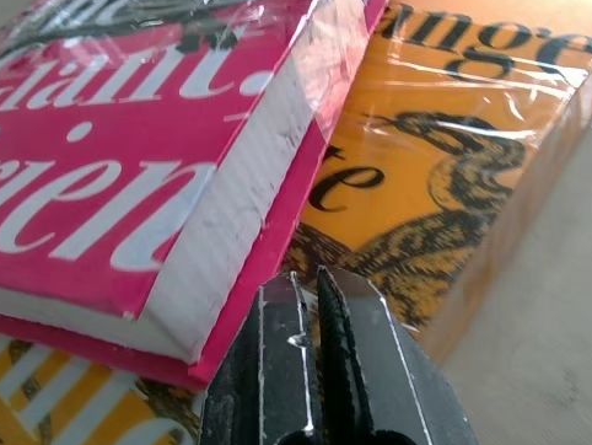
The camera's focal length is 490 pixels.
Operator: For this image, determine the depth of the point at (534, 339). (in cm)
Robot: I'd say 12.9 cm.
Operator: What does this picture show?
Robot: A dark gripper points toward a pink book with white lettering that lies on top of orange books with black snake artwork, some of them in shiny clear wrap, on a pale surface.
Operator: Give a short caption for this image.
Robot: Gripper above pink and orange books
